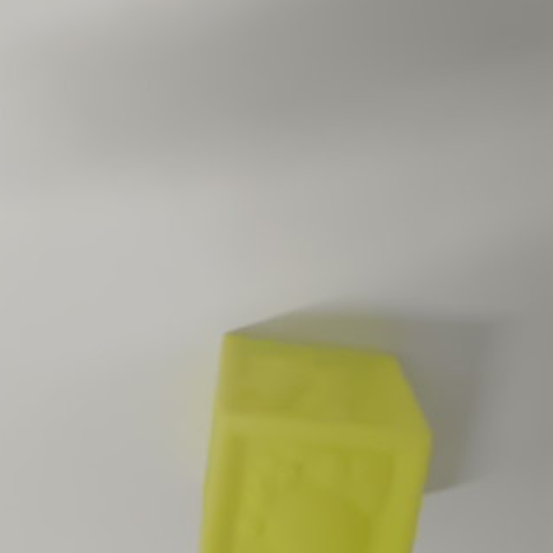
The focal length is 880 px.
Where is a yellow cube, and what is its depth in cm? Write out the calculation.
Position in the image: (320, 449)
Edges: (208, 464), (421, 490)
Span in the image = sqrt((421 - 208)**2 + (490 - 464)**2) = 215 px
True span ~ 5.5 cm
Distance = focal length * true span / span in the image = 880 * 5.5 / 215 = 22.5 cm
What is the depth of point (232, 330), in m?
0.271
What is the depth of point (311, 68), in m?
0.250
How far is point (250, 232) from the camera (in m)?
0.263
